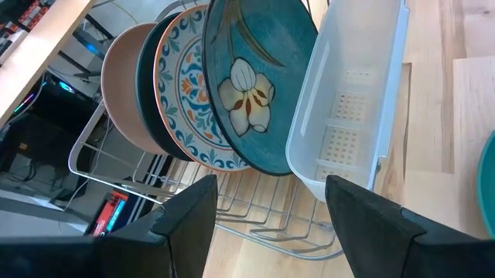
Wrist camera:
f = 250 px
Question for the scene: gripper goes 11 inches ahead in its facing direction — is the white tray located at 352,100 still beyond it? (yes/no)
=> No
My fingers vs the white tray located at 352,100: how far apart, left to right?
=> Right 115 millimeters
